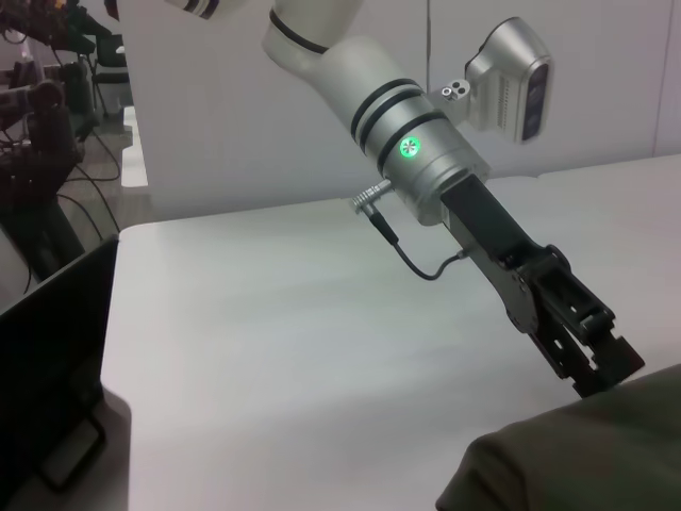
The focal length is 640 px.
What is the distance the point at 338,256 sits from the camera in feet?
2.402

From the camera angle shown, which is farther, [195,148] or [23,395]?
[195,148]

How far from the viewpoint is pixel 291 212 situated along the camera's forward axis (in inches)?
34.88

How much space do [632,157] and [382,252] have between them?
0.540 m

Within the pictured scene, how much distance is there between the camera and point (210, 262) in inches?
28.80

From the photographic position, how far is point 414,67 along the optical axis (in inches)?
35.21

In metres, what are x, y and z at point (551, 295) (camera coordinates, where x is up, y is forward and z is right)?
(-0.022, 0.377, 0.119)

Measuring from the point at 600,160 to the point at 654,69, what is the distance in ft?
0.497

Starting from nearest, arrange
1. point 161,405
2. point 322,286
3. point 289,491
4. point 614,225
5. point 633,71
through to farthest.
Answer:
point 289,491 < point 161,405 < point 322,286 < point 614,225 < point 633,71

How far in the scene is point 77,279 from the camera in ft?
2.425

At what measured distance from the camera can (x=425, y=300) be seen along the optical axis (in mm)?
615

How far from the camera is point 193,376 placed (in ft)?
1.685

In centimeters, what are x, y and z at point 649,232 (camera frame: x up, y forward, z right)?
(2.8, 74.1, 34.5)

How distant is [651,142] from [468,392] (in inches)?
29.20

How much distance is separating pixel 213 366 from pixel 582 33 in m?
0.729

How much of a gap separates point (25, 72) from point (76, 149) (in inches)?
10.33

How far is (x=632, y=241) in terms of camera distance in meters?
0.723

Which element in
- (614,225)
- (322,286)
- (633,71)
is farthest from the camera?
(633,71)

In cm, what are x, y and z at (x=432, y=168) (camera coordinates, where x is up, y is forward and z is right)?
(5.9, 43.0, 5.7)

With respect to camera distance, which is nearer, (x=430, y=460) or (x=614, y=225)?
(x=430, y=460)

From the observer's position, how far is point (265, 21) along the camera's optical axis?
0.834 meters

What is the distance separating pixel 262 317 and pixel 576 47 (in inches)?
25.24

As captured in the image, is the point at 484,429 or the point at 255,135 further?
the point at 255,135
